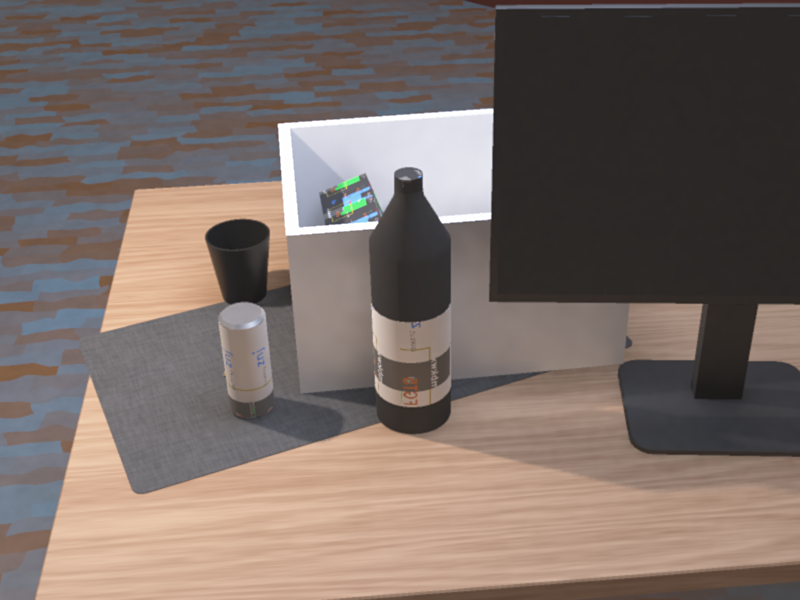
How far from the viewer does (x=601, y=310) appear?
1.357m

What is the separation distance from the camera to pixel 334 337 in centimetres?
133.2

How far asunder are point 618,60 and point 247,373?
53.4 centimetres

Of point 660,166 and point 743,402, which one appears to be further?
point 743,402

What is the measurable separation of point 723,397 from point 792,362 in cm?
13.6

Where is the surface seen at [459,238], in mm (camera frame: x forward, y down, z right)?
(1279, -69, 67)

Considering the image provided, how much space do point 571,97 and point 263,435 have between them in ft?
1.699

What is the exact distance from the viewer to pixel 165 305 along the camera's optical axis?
1.544 meters

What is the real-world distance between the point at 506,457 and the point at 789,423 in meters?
0.326

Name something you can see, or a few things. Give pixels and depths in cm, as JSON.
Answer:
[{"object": "can", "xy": [247, 360], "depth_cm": 128.1}, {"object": "cup", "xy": [240, 265], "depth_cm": 149.0}]

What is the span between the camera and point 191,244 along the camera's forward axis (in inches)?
66.23

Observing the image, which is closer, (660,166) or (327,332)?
(660,166)

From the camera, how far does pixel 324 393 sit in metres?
1.369

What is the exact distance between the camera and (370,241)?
120.4 centimetres

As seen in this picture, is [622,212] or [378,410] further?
[378,410]

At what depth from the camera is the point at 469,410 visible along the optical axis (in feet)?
4.386

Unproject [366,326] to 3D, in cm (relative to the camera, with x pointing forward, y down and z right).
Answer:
(132.9, 3.1, -3.9)

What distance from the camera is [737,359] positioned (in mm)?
1295
